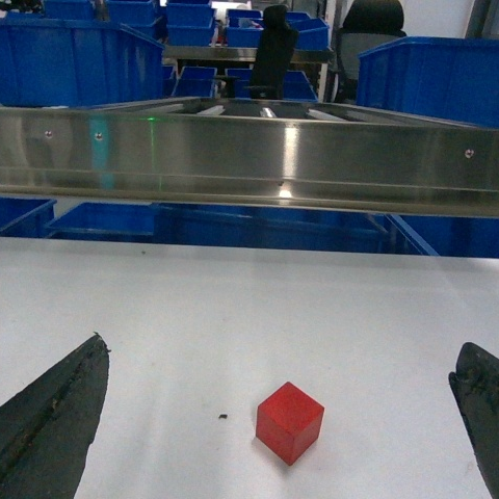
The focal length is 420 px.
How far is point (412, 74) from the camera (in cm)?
90.7
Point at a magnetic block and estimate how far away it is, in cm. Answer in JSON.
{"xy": [289, 422], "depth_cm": 29.4}
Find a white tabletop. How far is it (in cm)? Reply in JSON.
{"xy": [215, 301], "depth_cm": 46.5}
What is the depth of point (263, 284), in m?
0.500
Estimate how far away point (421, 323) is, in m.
0.452
